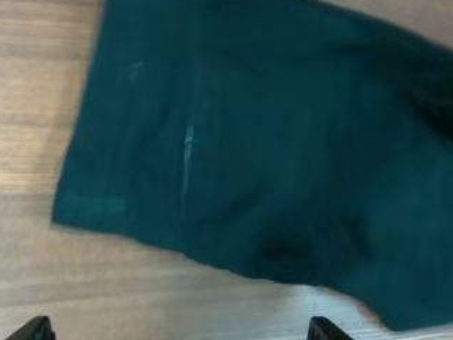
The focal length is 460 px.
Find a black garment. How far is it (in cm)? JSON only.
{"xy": [260, 160], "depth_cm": 40.9}
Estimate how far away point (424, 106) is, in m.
0.47
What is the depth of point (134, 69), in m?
0.37
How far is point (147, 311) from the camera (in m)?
0.37
